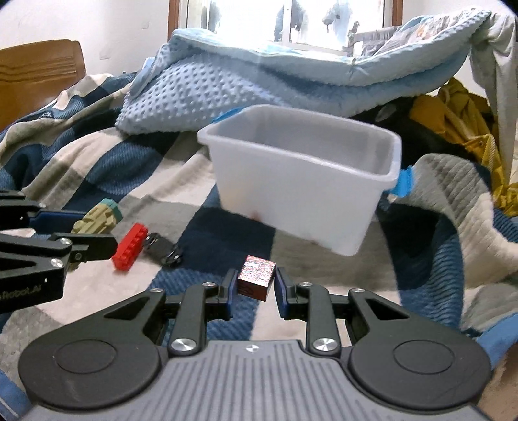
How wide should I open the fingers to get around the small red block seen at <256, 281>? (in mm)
About 19 mm.

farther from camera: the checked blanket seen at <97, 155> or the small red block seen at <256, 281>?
The checked blanket.

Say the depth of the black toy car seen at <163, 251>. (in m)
About 0.299 m.

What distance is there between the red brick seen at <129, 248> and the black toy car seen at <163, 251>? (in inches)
About 1.9 in.

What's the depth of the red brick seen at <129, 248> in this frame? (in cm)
About 29.2 cm.

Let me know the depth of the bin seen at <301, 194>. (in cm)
About 29.9 cm.

